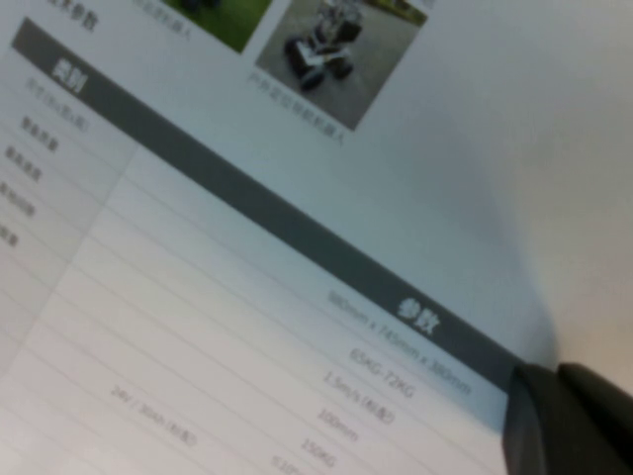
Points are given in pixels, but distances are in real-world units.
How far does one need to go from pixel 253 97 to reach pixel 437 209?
46mm

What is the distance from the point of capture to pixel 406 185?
0.422ft

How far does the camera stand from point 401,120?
12.8 cm

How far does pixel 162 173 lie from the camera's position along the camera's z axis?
13.4cm

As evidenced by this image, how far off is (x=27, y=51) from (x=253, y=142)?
56mm

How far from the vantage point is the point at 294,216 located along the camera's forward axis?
0.424ft

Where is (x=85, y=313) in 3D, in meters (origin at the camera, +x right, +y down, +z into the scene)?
(-0.053, 0.014, 0.139)

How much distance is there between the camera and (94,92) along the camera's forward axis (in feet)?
0.44

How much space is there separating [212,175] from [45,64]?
0.05m

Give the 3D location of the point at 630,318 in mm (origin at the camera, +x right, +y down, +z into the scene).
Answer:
(66, 14, 126)

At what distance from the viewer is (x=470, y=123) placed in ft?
0.42

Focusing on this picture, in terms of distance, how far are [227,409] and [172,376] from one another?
15mm

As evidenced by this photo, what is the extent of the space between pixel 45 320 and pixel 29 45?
2.46 inches

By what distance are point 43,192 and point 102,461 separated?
64mm

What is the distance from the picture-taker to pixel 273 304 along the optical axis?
0.435 feet

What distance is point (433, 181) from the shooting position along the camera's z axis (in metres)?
0.13

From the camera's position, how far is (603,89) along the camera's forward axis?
12.3 cm

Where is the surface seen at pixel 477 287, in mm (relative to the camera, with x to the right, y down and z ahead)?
(35, 8, 128)
